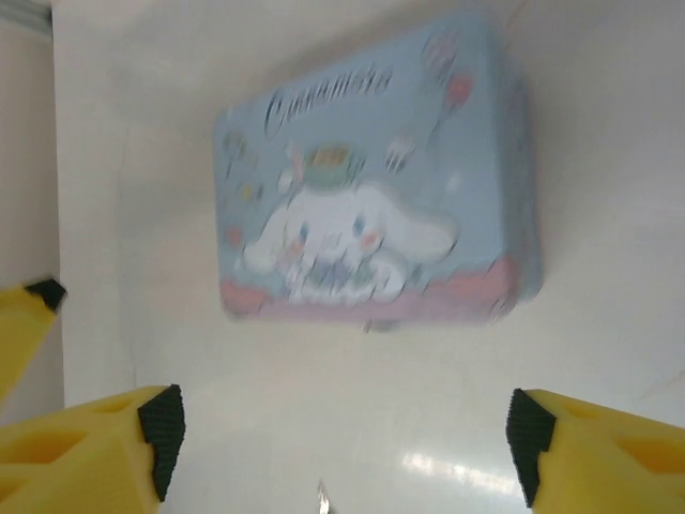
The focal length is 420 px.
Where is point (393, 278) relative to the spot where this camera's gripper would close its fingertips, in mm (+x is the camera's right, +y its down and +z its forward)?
(23, -24, 97)

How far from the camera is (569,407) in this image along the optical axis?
8.0cm

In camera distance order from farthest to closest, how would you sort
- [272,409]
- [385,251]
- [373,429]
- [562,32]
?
[272,409] > [373,429] > [562,32] > [385,251]

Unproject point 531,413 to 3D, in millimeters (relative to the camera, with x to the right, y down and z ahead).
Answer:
(38, 31, 83)

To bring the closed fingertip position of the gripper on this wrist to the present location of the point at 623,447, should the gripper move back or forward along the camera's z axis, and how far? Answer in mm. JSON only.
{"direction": "back", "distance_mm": 23}

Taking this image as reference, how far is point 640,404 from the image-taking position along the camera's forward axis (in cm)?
19.6

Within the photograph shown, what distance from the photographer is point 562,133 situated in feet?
0.703

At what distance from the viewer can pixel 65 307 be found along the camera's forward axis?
586 millimetres

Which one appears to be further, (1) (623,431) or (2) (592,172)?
(2) (592,172)

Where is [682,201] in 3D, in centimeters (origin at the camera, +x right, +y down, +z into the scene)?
(15.3, -2.5, 18.6)

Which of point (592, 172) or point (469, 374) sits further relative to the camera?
point (469, 374)

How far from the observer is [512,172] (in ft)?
0.565

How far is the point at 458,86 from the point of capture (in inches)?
6.72

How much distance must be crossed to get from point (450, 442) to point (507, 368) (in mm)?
60

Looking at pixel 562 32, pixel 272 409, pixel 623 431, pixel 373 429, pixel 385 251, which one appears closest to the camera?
pixel 623 431

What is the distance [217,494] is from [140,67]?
44.7 centimetres

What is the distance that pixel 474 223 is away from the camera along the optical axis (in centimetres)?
16.8

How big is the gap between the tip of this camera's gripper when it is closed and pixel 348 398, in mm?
213

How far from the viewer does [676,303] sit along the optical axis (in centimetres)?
18.7

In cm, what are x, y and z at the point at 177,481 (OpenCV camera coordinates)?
(-16.7, 22.9, 42.5)

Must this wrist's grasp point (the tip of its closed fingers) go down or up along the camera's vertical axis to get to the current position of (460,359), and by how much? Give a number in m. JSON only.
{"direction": "down", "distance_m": 0.027}

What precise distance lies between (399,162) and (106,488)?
0.519ft

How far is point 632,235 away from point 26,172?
764 mm

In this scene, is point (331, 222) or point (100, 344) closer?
point (331, 222)

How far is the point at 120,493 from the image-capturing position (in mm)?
70

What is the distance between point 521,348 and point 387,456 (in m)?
0.118

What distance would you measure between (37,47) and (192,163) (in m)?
0.482
